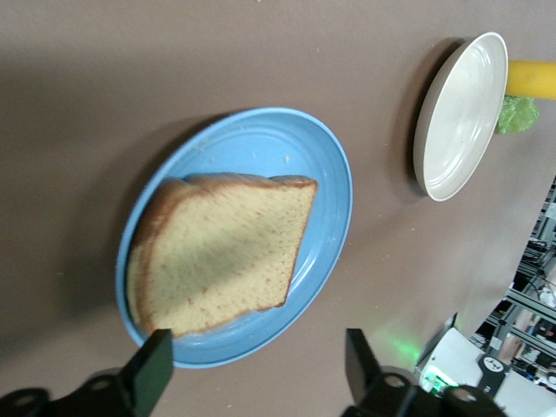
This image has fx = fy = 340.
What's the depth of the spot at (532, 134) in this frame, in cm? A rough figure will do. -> 72 centimeters
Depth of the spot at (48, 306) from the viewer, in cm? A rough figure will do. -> 18 centimeters
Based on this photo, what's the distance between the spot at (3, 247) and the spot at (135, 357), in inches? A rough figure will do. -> 4 inches
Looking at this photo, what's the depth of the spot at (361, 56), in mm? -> 277 millimeters
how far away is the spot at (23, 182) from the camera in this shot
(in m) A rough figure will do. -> 0.16 meters
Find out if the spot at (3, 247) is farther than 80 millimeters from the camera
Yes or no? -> yes
